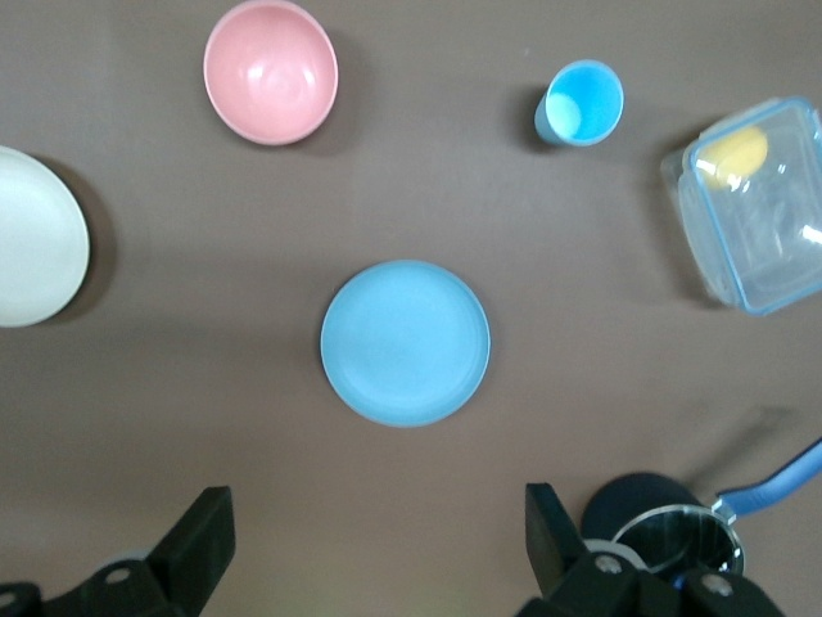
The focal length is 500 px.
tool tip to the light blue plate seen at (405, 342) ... 44 cm
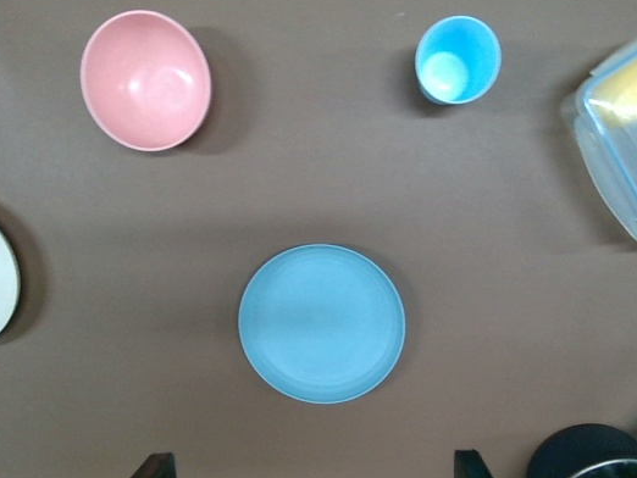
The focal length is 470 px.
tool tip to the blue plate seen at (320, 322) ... 42 cm
